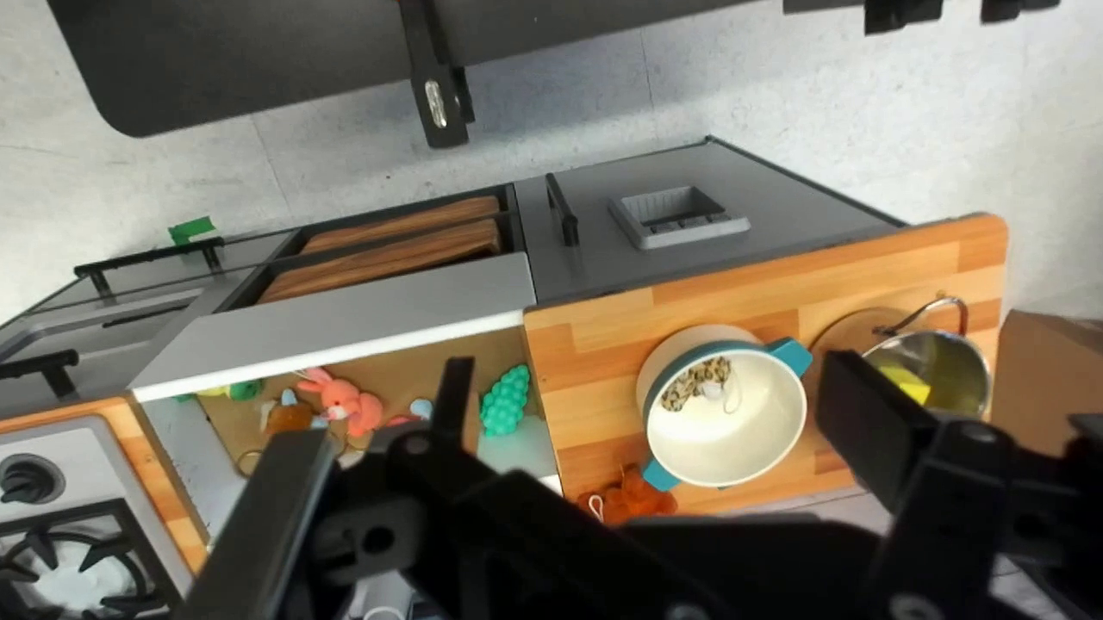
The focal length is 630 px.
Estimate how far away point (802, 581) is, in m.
0.083
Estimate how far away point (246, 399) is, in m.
0.577
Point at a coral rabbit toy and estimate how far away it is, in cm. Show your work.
Pixel: (350, 403)
Opposite edges: (329, 419), (352, 384)
Size in pixels = √((352 - 329)² + (419 - 384)²) = 42 px
True size ≈ 3.9 cm
Distance = focal length · true size / size in pixels = 630 · 3.9 / 42 = 58.5 cm
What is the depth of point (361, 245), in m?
0.810
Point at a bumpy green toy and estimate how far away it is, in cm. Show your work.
Pixel: (503, 403)
Opposite edges: (500, 434), (507, 371)
Size in pixels = √((507 - 500)² + (434 - 371)²) = 63 px
True size ≈ 6.4 cm
Distance = focal length · true size / size in pixels = 630 · 6.4 / 63 = 64.0 cm
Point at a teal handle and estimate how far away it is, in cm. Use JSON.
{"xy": [787, 350], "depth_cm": 44.8}
